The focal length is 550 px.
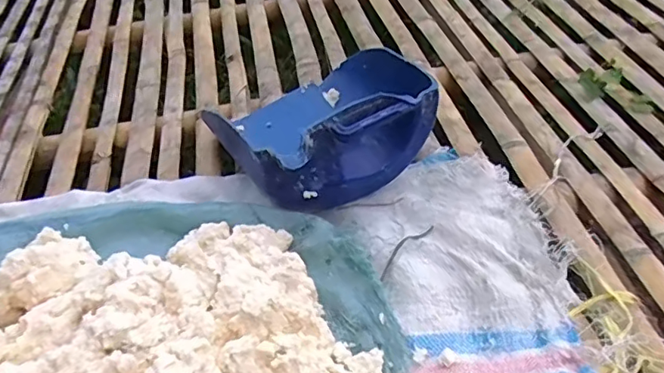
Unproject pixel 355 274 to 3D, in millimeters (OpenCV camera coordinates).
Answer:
(29, 107, 670)

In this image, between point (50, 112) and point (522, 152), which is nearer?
point (522, 152)

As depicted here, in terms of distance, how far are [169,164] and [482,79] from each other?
57.2 centimetres

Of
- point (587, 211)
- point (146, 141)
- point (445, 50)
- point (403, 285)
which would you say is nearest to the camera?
point (403, 285)

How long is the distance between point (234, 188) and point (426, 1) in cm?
67.3

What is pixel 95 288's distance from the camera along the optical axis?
0.61 m

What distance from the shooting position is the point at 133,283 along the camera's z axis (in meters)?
0.60

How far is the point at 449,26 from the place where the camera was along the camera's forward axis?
1.15 m

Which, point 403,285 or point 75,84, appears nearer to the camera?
point 403,285

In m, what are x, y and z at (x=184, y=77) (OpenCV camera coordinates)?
(-0.296, -0.220, 1.113)

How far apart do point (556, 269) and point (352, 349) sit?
264 millimetres

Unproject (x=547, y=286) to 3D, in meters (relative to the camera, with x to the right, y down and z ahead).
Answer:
(0.256, 0.119, 0.659)

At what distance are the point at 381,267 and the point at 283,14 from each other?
761 millimetres

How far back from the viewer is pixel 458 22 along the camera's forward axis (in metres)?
1.15

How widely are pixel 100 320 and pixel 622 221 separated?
2.134ft

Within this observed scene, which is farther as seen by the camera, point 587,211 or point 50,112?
point 50,112

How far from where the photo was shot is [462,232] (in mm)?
727

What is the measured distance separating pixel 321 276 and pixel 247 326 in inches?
4.80

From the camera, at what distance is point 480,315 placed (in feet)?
2.11

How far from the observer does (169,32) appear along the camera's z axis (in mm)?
1247

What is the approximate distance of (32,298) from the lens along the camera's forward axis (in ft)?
2.21

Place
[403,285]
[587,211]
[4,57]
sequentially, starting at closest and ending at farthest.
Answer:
[403,285], [587,211], [4,57]

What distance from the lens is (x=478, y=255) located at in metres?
0.70
